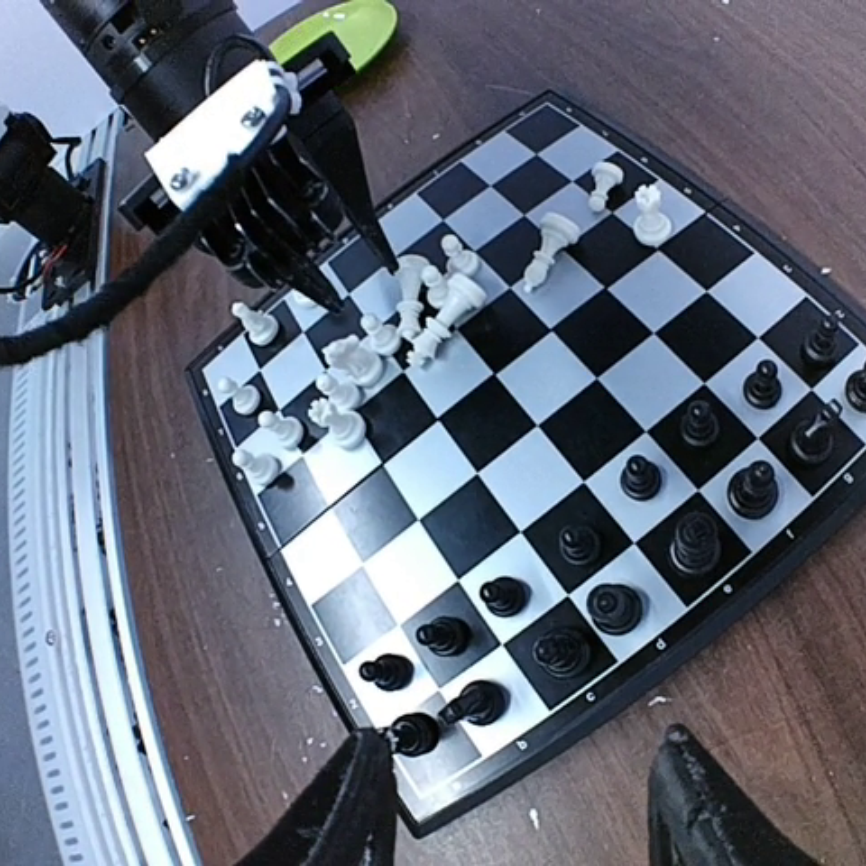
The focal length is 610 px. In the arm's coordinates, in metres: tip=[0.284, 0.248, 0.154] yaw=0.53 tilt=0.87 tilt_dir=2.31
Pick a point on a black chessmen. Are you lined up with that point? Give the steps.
Black chessmen: at (755, 491)
Where the gripper would land if lowered straight down: (604, 718)
Gap right in the image: about 0.059 m
Gap up in the image: about 0.073 m
Image right, in the arm's axes = (cos(yaw), sin(yaw)) = (cos(0.53), sin(0.53)) = (0.863, 0.506)
Image up, in the arm's axes = (-sin(yaw), cos(yaw)) = (-0.506, 0.863)
Move = gap right * image right + gap up * image up = 0.059 * (0.863, 0.506) + 0.073 * (-0.506, 0.863) = (0.014, 0.093) m
Target = tip + move = (0.284, 0.248) + (0.014, 0.093) = (0.298, 0.341) m
Distance to move = sqrt(0.014^2 + 0.093^2) = 0.094 m
Lined up (within 0.02 m)? 0.094 >= 0.02, so no
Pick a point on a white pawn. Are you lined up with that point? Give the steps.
White pawn: at (654, 226)
Where the gripper would land if lowered straight down: (604, 718)
Gap right in the image: about 0.040 m
Gap up in the image: about 0.204 m
Image right, in the arm's axes = (cos(yaw), sin(yaw)) = (cos(0.53), sin(0.53)) = (0.863, 0.506)
Image up, in the arm's axes = (-sin(yaw), cos(yaw)) = (-0.506, 0.863)
Move = gap right * image right + gap up * image up = 0.040 * (0.863, 0.506) + 0.204 * (-0.506, 0.863) = (-0.069, 0.196) m
Target = tip + move = (0.284, 0.248) + (-0.069, 0.196) = (0.215, 0.444) m
Distance to move = sqrt((-0.069)^2 + 0.196^2) = 0.208 m
Lined up (within 0.02 m)? 0.208 >= 0.02, so no
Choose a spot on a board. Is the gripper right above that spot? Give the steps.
Board: at (497, 446)
Where the gripper would land if lowered straight down: (604, 718)
Gap right in the image: about -0.038 m
Gap up in the image: about 0.111 m
Image right, in the arm's axes = (cos(yaw), sin(yaw)) = (cos(0.53), sin(0.53)) = (0.863, 0.506)
Image up, in the arm's axes = (-sin(yaw), cos(yaw)) = (-0.506, 0.863)
Move = gap right * image right + gap up * image up = -0.038 * (0.863, 0.506) + 0.111 * (-0.506, 0.863) = (-0.089, 0.077) m
Target = tip + move = (0.284, 0.248) + (-0.089, 0.077) = (0.195, 0.325) m
Distance to move = sqrt((-0.089)^2 + 0.077^2) = 0.118 m
Lined up (within 0.02 m)? 0.118 >= 0.02, so no
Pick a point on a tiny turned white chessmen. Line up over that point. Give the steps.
Tiny turned white chessmen: at (605, 172)
Where the gripper would land if lowered straight down: (604, 718)
Gap right in the image: about 0.022 m
Gap up in the image: about 0.240 m
Image right, in the arm's axes = (cos(yaw), sin(yaw)) = (cos(0.53), sin(0.53)) = (0.863, 0.506)
Image up, in the arm's axes = (-sin(yaw), cos(yaw)) = (-0.506, 0.863)
Move = gap right * image right + gap up * image up = 0.022 * (0.863, 0.506) + 0.240 * (-0.506, 0.863) = (-0.102, 0.218) m
Target = tip + move = (0.284, 0.248) + (-0.102, 0.218) = (0.182, 0.466) m
Distance to move = sqrt((-0.102)^2 + 0.218^2) = 0.241 m
Already lined up (within 0.02 m)? 0.241 >= 0.02, so no
